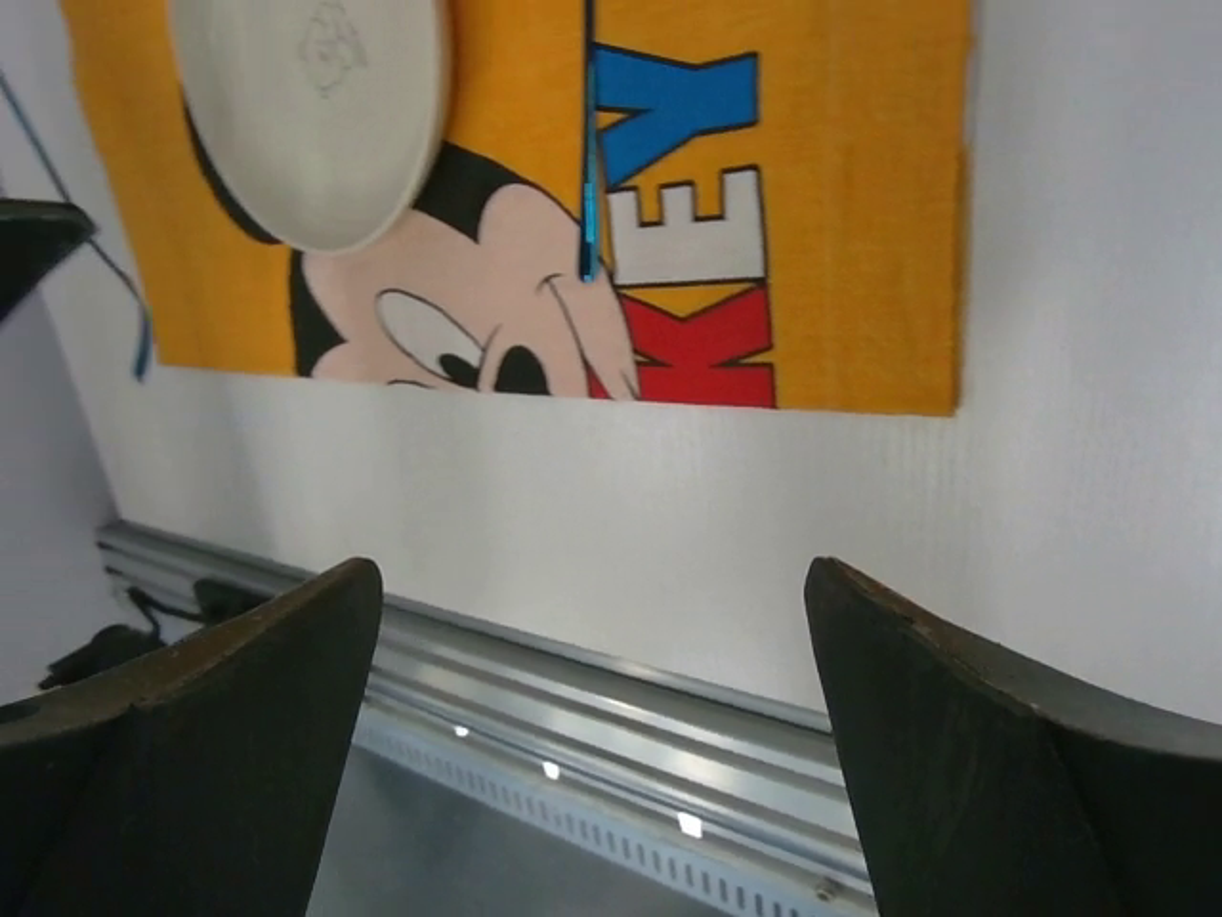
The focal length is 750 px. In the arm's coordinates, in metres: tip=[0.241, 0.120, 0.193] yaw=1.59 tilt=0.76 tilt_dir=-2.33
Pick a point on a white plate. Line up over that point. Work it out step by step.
White plate: at (316, 96)
Going straight down, the gripper lands at: (855, 380)
Gap right in the picture ≈ -0.292 m
Gap up in the picture ≈ 0.111 m
Picture right, in the arm's axes = (cos(yaw), sin(yaw)) = (cos(1.59), sin(1.59)) = (-0.019, 1.000)
Picture up, in the arm's axes = (-sin(yaw), cos(yaw)) = (-1.000, -0.019)
Move = gap right * picture right + gap up * picture up = -0.292 * (-0.019, 1.000) + 0.111 * (-1.000, -0.019) = (-0.105, -0.294) m
Goal = tip + move = (0.241, 0.120) + (-0.105, -0.294) = (0.136, -0.174) m
Length of the move = sqrt((-0.105)^2 + (-0.294)^2) = 0.312 m
Already lined up (within 0.02 m)? 0.312 >= 0.02, so no
